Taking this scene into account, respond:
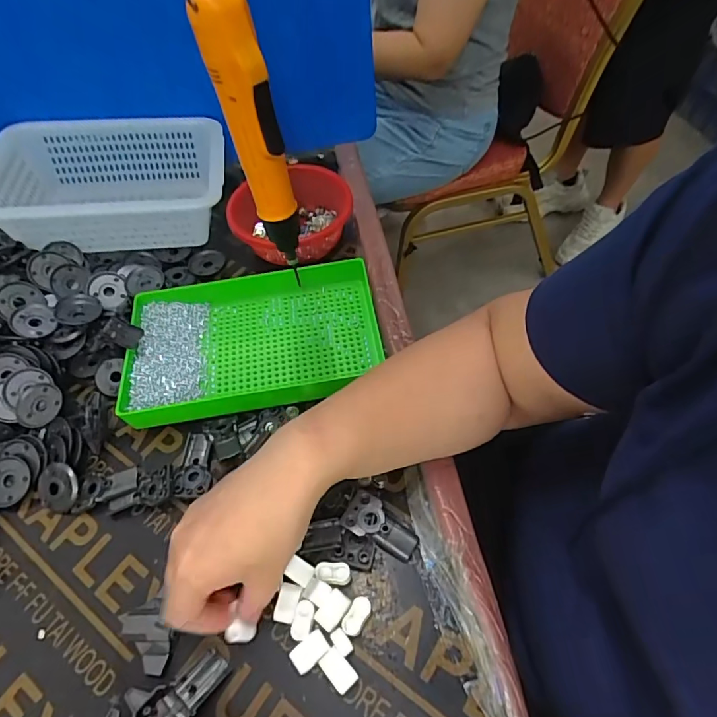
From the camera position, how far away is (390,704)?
12.57 inches

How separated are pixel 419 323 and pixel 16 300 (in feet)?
3.423

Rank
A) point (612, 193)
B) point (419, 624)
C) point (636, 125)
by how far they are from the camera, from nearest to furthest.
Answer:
point (419, 624) < point (636, 125) < point (612, 193)

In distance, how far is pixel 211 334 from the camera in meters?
0.499

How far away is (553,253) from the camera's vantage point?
1380mm

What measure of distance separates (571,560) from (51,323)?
521mm

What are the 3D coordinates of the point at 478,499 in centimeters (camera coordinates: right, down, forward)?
(12.4, 14.6, 49.3)

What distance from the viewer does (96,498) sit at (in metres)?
0.411

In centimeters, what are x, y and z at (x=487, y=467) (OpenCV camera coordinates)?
(13.2, 11.2, 48.7)

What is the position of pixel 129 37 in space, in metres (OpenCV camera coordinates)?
(-0.259, -0.362, 0.536)

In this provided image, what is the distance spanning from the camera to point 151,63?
1.899 ft

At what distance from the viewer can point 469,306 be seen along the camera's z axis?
143.8 cm

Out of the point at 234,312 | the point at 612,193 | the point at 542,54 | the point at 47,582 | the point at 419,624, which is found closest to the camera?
the point at 419,624

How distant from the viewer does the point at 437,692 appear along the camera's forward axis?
322 millimetres

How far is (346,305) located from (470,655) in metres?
0.331

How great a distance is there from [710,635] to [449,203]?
39.79 inches

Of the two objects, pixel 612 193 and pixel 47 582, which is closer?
pixel 47 582

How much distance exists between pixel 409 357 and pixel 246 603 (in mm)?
212

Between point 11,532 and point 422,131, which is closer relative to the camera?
point 11,532

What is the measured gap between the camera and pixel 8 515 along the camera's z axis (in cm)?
41.6

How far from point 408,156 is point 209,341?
68.1 centimetres

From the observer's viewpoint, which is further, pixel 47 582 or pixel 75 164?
pixel 75 164

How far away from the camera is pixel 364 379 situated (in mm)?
370
